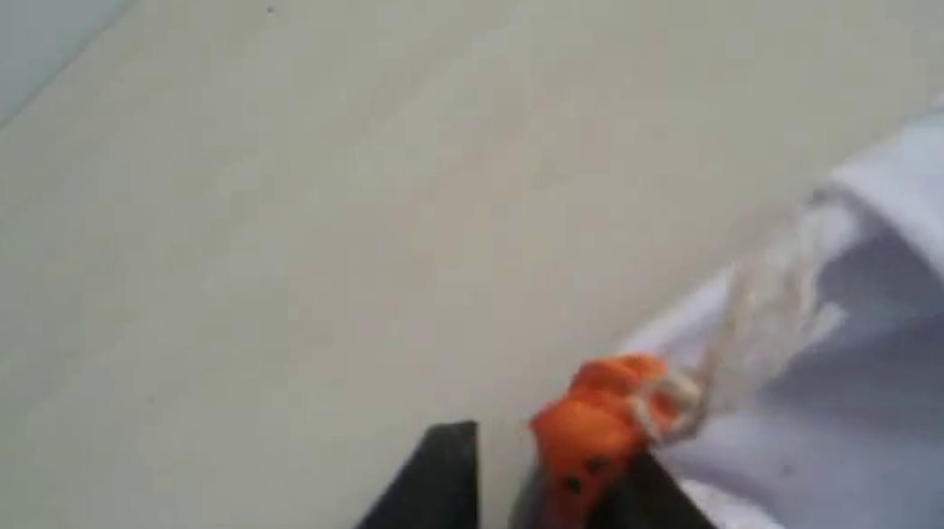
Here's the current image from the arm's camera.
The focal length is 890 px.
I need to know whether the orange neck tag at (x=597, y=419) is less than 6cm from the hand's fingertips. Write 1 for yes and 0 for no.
1
